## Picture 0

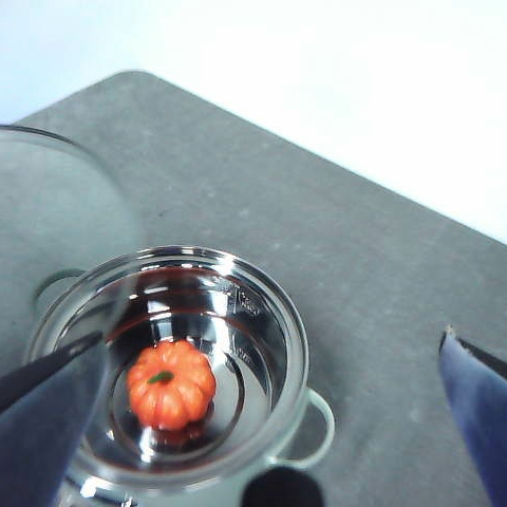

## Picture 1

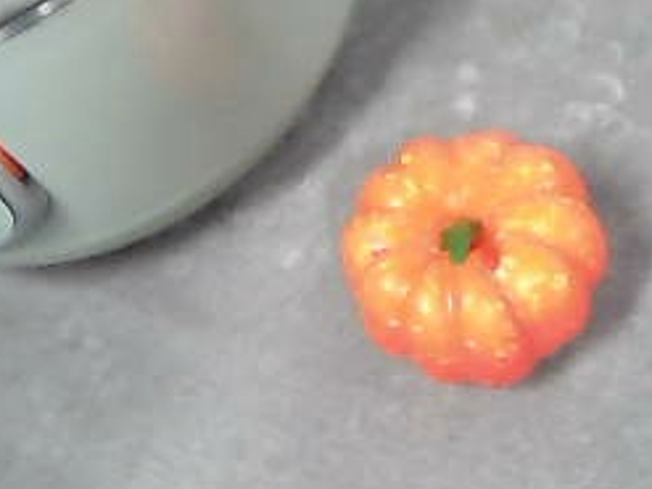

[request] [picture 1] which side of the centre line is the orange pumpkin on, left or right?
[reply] Right.
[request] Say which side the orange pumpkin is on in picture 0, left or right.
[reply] Left.
